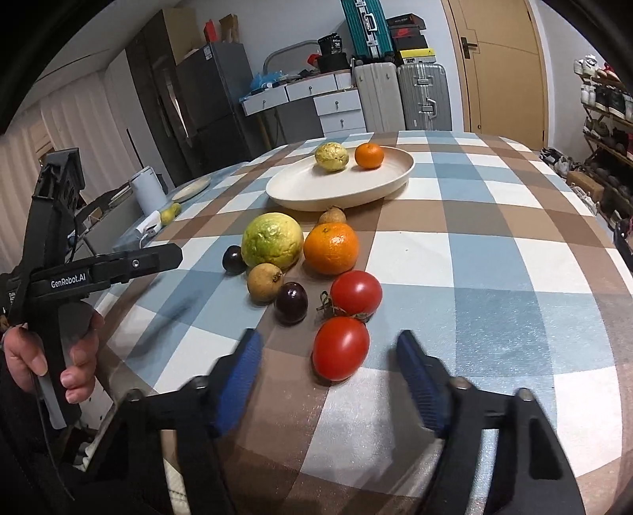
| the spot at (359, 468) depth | 9.1 cm. |
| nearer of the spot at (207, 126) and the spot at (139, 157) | The spot at (207, 126). |
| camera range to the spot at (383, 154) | 33.7 cm. |
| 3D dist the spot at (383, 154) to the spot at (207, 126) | 263.9 cm. |
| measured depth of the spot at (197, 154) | 239.1 cm. |
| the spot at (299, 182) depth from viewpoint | 36.5 cm. |
